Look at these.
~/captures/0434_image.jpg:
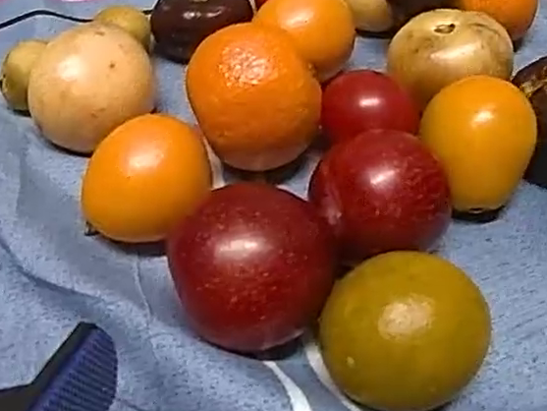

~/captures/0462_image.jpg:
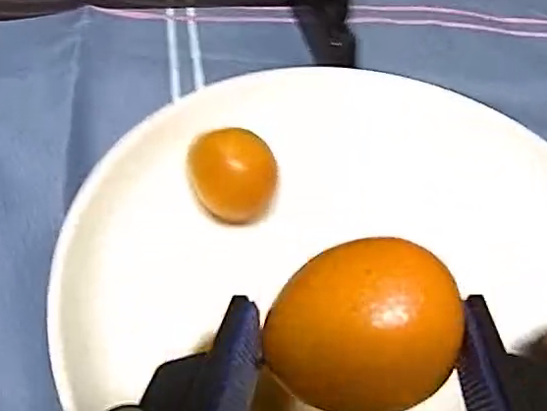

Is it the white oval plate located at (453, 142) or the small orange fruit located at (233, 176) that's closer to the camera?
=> small orange fruit
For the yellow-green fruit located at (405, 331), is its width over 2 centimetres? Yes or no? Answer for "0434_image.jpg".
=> yes
